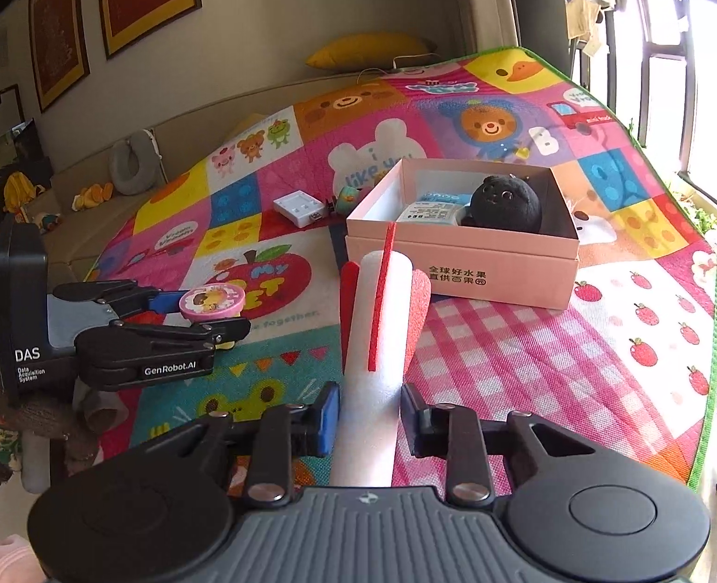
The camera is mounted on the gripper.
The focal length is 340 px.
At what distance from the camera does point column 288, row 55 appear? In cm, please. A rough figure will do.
Around 115 cm.
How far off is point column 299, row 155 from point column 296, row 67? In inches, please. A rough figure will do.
Around 37 in.
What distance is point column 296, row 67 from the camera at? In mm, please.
Around 1177 mm.
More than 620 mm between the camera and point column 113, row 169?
Yep.
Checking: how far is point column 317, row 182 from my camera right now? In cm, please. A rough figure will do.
Around 52 cm.
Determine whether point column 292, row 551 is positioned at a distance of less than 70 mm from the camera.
Yep.
